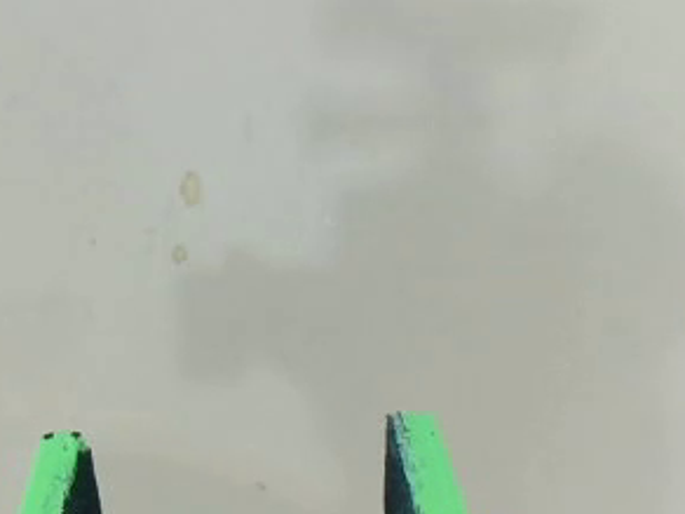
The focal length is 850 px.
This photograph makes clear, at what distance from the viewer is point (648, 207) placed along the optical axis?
0.285 meters

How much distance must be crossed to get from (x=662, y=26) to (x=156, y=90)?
175 millimetres

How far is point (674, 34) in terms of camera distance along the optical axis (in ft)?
0.898

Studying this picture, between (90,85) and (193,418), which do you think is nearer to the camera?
(90,85)

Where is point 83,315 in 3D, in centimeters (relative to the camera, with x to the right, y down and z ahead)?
(-9.1, 2.1, 28.7)

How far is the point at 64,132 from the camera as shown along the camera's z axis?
275mm

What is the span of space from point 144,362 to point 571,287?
0.499 feet

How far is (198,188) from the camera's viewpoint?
0.919 ft

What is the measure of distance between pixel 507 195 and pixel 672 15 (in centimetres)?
8.7

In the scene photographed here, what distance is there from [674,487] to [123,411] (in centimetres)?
21.3

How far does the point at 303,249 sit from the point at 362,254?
0.020 metres

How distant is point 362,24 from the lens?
0.271 m

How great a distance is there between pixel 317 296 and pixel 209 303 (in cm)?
3.7

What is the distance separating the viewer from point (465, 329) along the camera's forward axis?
29.2 cm

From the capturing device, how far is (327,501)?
0.995 ft

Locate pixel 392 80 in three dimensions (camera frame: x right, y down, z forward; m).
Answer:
(0.017, -0.058, 0.275)

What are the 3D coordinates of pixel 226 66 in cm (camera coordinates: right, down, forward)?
(-3.7, -6.3, 27.2)

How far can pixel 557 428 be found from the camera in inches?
11.82

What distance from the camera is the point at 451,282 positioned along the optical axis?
288 mm

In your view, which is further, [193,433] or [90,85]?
[193,433]

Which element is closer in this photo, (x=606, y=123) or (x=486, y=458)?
(x=606, y=123)
